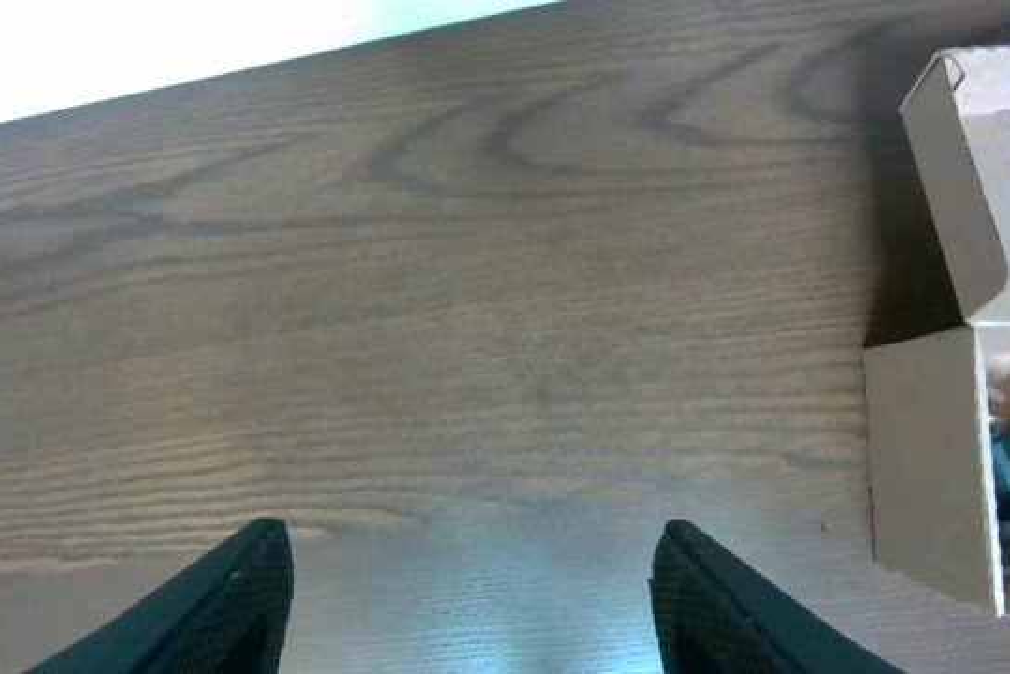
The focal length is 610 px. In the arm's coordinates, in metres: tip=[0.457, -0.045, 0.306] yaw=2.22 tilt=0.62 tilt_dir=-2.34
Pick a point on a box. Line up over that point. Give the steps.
Box: pixel (982, 102)
Where the gripper would land: (514, 463)
Gap right in the picture ≈ 0.256 m
Gap up in the picture ≈ 0.196 m
Picture right, in the arm's axes = (cos(yaw), sin(yaw)) = (cos(2.22), sin(2.22)) = (-0.605, 0.797)
Picture up, in the arm's axes = (-sin(yaw), cos(yaw)) = (-0.797, -0.605)
Move = gap right × picture right + gap up × picture up = 0.256 × (-0.605, 0.797) + 0.196 × (-0.797, -0.605) = (-0.311, 0.085) m
New position = tip + move = (0.457, -0.045) + (-0.311, 0.085) = (0.146, 0.040) m
Distance to move = √((-0.311)² + 0.085²) = 0.322 m
Lined up before moving (within 0.02 m)? 0.322 ≥ 0.02, so no
